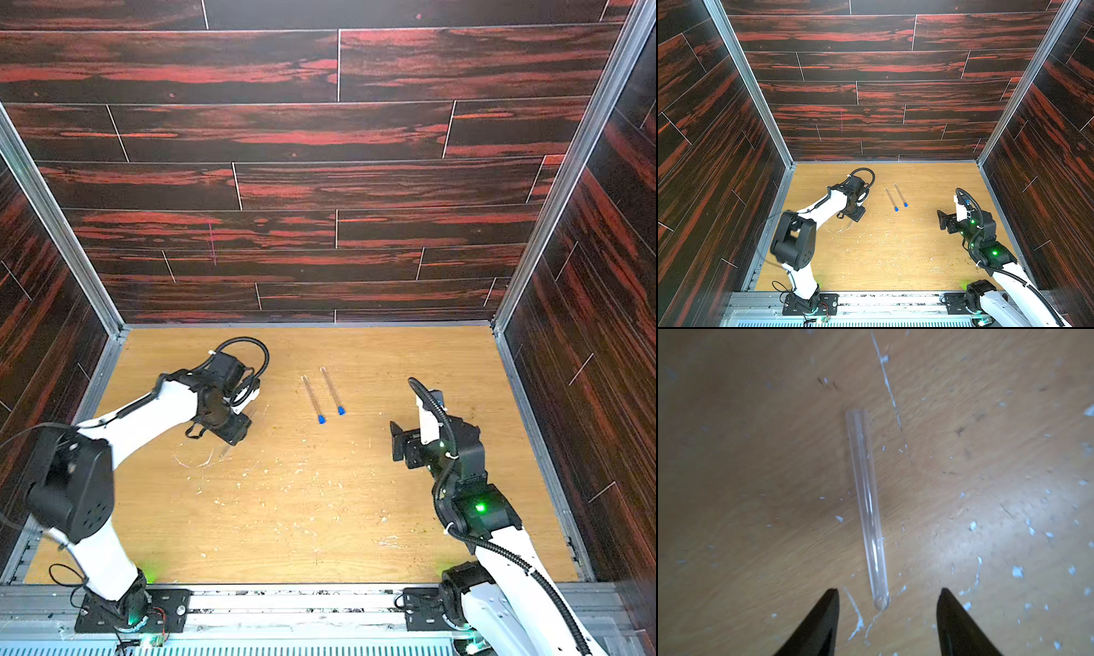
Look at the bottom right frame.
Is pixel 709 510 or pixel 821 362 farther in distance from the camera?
pixel 709 510

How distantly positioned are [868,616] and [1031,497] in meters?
0.16

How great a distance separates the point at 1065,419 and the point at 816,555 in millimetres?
204

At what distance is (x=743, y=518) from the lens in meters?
0.16

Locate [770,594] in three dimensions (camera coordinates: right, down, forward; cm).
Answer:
(-9.7, 8.8, 17.3)

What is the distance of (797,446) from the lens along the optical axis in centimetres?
14.0

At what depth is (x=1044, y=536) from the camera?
0.13m

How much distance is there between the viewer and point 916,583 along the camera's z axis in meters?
0.15

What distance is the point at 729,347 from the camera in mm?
131

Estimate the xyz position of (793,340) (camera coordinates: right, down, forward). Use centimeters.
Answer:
(-5.5, -9.4, 12.5)

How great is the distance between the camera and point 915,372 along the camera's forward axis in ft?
0.39

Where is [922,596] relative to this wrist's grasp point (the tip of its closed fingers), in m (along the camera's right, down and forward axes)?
(0.035, 0.033, 0.061)

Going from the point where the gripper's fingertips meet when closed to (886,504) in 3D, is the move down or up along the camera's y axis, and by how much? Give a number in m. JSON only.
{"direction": "up", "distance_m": 0.042}

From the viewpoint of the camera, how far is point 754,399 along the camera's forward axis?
0.14 metres

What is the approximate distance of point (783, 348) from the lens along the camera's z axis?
5.00 inches

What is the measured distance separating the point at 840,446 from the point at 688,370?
0.12 meters

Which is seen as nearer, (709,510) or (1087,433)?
(1087,433)

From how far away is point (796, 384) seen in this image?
0.13 m

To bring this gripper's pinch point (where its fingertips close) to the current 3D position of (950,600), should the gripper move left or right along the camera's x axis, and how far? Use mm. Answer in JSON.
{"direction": "right", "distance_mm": 30}

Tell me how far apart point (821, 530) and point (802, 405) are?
0.09m

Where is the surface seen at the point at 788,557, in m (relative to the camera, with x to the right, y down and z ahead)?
(-0.075, 0.053, 0.162)

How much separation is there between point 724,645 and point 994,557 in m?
0.28

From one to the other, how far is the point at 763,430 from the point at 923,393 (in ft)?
0.39

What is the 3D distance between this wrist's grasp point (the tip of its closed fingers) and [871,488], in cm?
7.1
